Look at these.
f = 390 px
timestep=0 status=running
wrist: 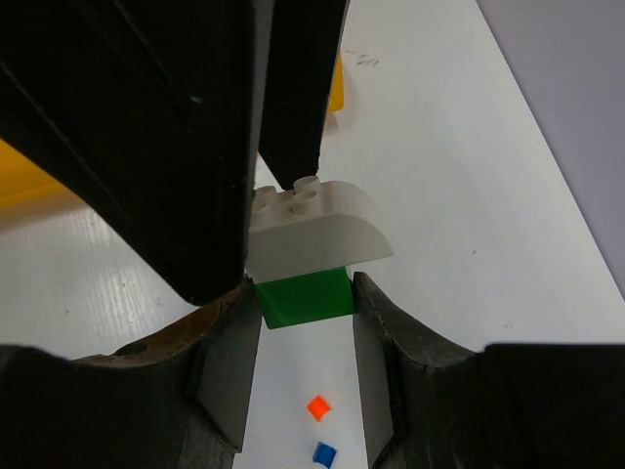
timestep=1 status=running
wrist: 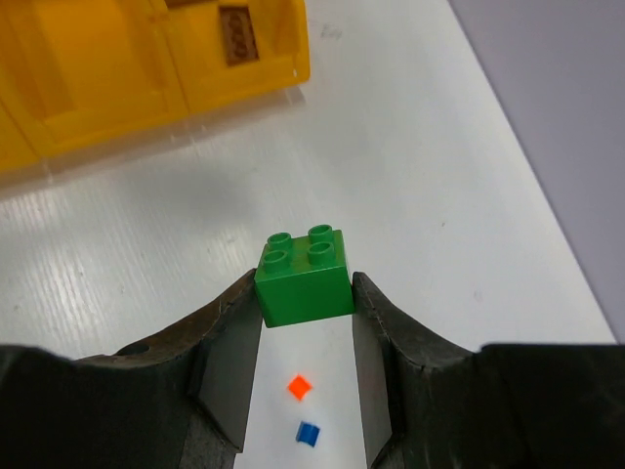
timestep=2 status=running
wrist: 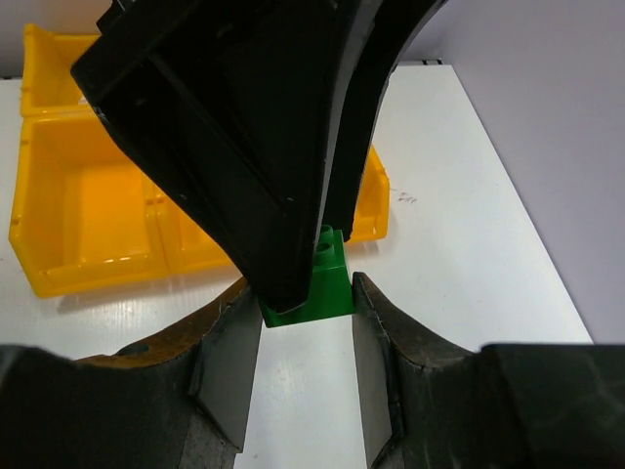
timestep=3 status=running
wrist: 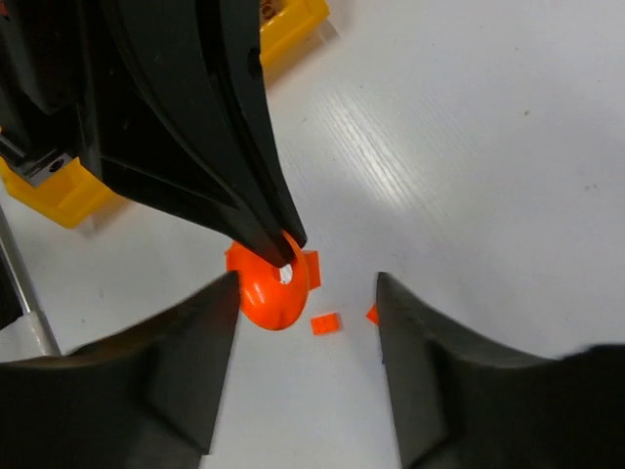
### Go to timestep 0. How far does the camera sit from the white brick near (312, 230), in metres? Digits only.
0.117

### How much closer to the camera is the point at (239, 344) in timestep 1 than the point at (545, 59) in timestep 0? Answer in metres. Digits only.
0.312

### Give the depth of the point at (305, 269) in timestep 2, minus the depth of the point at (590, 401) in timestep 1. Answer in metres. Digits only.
0.081

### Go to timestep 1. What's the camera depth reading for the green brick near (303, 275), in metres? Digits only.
0.130

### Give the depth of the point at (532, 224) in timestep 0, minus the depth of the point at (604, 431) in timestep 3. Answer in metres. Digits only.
0.391

